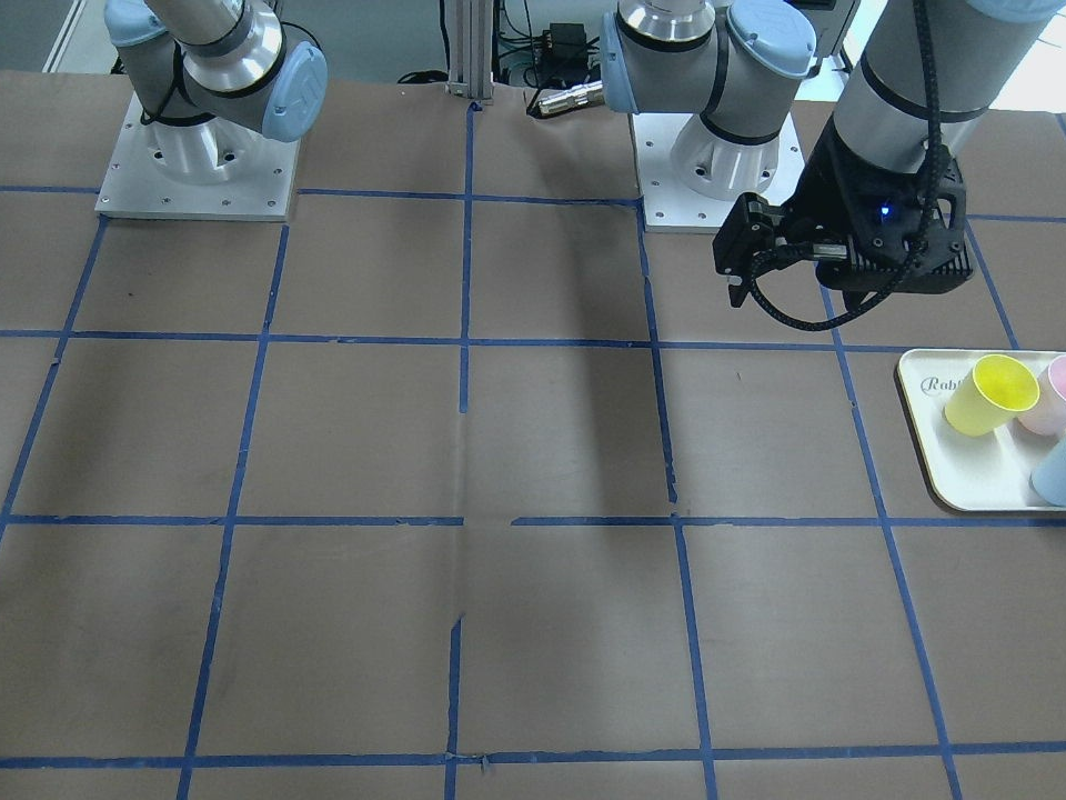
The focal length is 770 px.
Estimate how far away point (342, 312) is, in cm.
98.6
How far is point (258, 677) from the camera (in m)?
0.765
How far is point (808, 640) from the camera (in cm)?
80.5
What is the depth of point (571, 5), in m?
2.391
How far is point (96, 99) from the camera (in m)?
1.157
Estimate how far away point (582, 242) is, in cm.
105.8
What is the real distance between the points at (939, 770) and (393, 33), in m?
2.274
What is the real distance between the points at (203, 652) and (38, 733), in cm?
15.6
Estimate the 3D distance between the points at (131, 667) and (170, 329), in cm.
40.5
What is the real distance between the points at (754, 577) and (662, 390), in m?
0.246
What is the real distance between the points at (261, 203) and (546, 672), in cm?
71.8
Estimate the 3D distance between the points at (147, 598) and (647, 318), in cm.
66.3
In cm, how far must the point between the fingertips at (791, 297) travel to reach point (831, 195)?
14.3
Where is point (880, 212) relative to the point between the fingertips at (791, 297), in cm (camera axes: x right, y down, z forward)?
0.4, -3.1, -14.3
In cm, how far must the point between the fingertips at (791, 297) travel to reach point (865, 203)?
15.2
